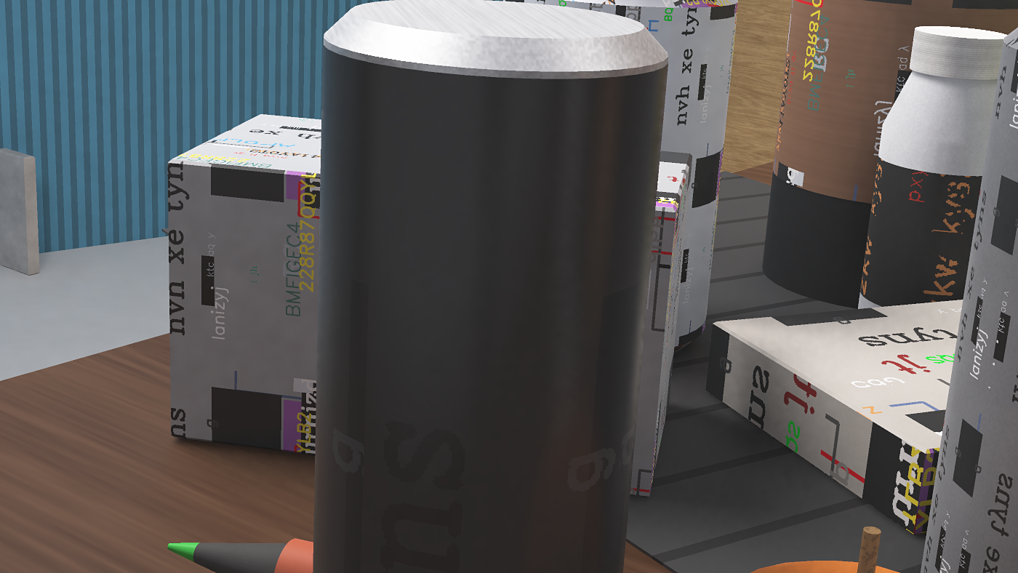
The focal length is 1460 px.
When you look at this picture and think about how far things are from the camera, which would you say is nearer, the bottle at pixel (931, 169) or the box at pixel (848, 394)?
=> the box
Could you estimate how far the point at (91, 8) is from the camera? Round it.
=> roughly 3.6 metres
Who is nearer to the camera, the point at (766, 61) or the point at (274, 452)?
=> the point at (274, 452)
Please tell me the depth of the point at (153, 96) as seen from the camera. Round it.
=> roughly 3.8 metres
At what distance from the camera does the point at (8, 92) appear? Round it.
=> roughly 3.5 metres
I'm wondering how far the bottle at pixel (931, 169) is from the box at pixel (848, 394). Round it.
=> roughly 0.1 metres
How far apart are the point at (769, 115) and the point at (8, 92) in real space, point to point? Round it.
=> roughly 2.1 metres
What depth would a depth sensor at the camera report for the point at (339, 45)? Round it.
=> roughly 0.2 metres
